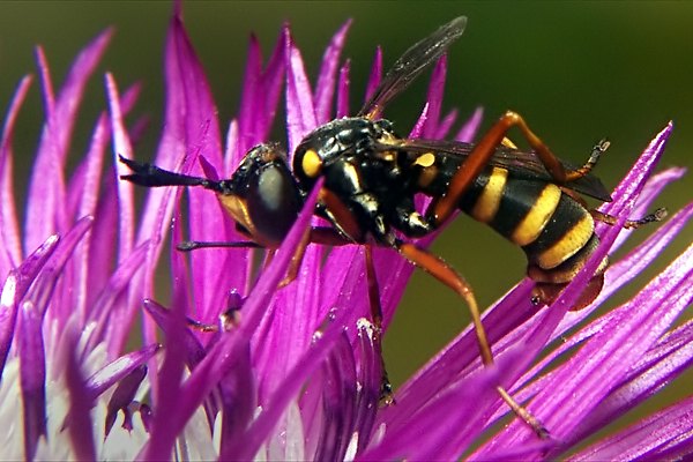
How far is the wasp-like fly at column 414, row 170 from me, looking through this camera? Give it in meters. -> 0.050
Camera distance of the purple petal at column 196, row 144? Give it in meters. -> 0.053
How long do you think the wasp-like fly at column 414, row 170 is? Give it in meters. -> 0.015
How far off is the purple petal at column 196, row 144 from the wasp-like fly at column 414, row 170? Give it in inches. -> 0.3
